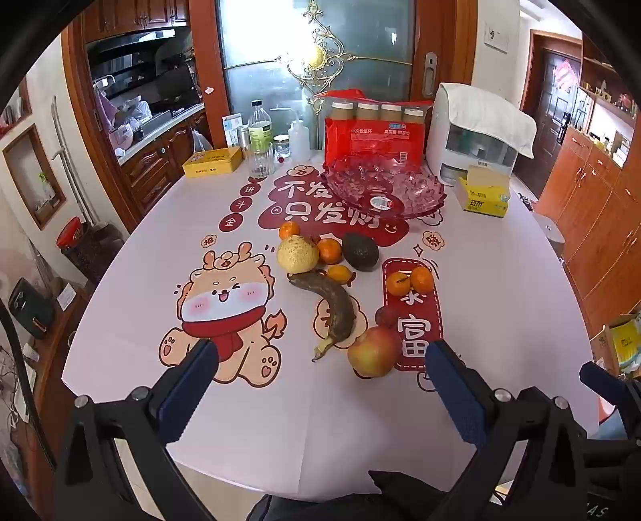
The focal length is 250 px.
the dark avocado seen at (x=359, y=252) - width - 6.6 cm.
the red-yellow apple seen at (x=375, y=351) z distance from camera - 27.4 cm.
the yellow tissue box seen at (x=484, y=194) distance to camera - 49.7 cm.
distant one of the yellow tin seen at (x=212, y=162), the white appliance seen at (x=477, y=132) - The yellow tin.
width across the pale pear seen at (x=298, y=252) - 6.5 cm.
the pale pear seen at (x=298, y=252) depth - 36.8 cm.
